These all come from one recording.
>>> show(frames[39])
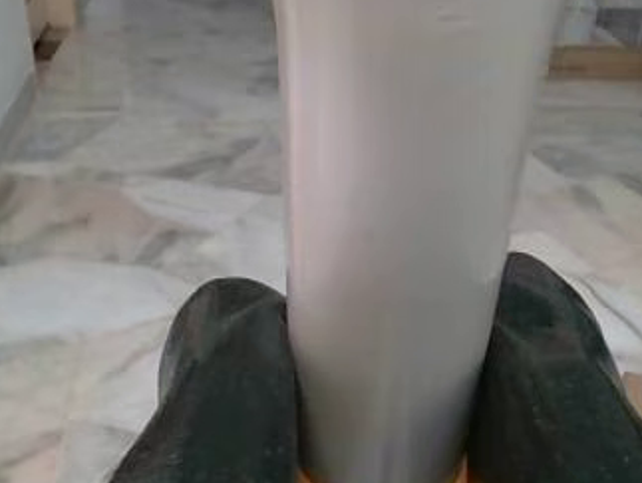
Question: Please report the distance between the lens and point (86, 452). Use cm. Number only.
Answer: 113.3

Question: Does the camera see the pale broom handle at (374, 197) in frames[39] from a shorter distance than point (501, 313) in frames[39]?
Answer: yes

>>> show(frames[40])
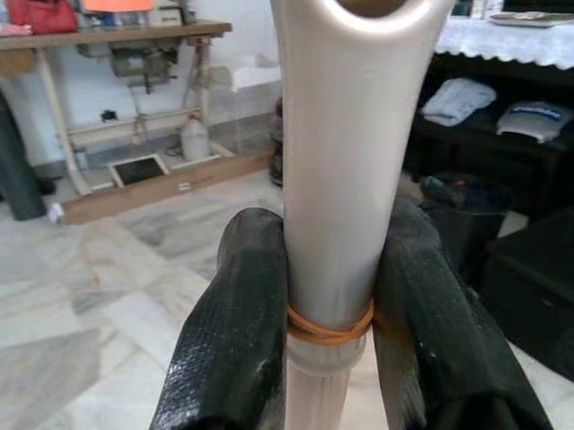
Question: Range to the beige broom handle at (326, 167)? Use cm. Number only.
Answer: 6.8

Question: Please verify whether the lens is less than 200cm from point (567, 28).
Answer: yes

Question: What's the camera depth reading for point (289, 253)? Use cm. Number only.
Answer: 8.4

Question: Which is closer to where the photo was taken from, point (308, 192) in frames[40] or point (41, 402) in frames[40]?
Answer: point (308, 192) in frames[40]

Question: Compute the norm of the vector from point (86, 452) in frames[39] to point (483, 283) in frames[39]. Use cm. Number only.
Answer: 115.1

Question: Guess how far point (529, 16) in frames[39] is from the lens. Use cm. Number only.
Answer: 6.4

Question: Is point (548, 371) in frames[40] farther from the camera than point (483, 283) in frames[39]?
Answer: yes

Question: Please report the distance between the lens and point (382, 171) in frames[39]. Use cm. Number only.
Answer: 6.7

